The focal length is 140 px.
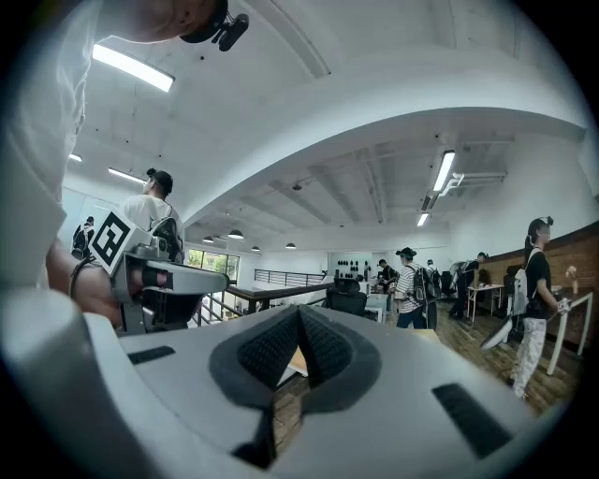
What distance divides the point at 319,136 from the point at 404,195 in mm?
4017

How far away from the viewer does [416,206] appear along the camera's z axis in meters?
4.003

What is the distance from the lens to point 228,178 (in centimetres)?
189.2

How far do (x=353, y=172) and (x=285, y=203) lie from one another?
2.590 metres

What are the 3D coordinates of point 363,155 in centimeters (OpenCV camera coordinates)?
(126.2, -158.6, 237.3)

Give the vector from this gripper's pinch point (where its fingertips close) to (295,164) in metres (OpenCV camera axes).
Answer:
(-0.020, -0.718, 1.088)

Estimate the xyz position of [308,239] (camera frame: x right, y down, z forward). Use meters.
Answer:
(0.488, 0.109, 6.802)

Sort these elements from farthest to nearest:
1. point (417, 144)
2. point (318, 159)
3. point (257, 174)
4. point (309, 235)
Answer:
point (309, 235), point (417, 144), point (257, 174), point (318, 159)

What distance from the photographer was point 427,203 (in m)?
2.674

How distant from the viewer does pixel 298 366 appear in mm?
566

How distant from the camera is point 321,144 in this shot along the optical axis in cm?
95.6

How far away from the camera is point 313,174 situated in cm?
337.5

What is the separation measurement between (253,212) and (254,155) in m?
4.162

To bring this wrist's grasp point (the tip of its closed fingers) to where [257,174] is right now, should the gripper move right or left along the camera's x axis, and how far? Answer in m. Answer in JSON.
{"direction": "left", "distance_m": 0.410}

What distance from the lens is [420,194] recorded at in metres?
3.291

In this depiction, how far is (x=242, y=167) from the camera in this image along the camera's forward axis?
167.2 centimetres

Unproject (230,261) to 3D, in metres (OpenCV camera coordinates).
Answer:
(-3.489, 1.230, 6.860)

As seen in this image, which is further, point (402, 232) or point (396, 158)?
point (402, 232)

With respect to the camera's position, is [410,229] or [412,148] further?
[410,229]

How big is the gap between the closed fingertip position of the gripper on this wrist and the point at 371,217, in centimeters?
642.1

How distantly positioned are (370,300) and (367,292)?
0.830ft

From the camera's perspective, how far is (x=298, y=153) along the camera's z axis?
3.504 ft

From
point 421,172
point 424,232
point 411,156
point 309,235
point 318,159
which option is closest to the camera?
point 318,159

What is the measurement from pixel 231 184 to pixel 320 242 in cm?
533.3

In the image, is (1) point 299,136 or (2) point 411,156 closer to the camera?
(1) point 299,136

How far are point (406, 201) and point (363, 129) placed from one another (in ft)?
14.382
